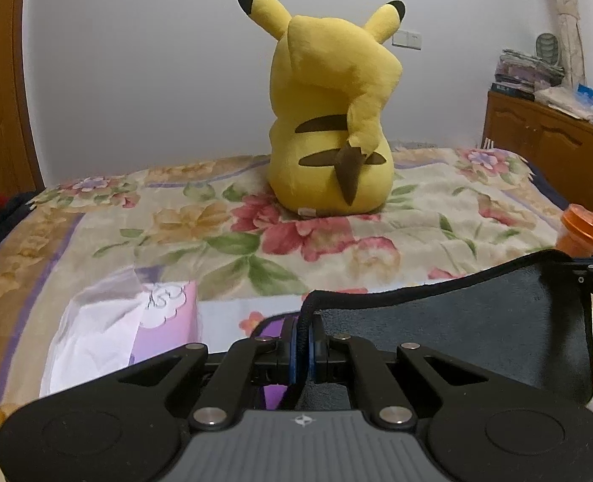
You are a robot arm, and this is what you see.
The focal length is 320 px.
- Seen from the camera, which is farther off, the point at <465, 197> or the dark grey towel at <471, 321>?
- the point at <465, 197>
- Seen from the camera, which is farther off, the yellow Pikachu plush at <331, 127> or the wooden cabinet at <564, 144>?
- the wooden cabinet
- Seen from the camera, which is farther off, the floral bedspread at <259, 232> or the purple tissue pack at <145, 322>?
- the floral bedspread
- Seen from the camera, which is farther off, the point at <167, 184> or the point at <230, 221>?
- the point at <167, 184>
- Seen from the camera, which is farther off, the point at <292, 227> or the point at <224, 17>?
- the point at <224, 17>
